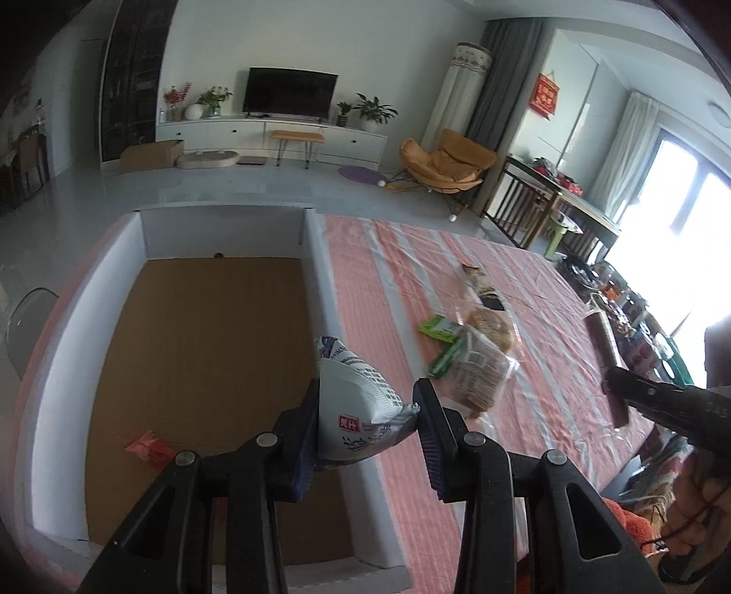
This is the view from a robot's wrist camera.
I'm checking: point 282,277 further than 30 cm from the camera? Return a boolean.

True

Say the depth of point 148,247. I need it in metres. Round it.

Roughly 0.37 m

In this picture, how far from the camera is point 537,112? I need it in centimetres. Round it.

Roughly 174 cm

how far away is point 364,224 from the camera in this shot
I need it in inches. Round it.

Roughly 25 in

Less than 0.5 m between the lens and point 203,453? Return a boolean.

True

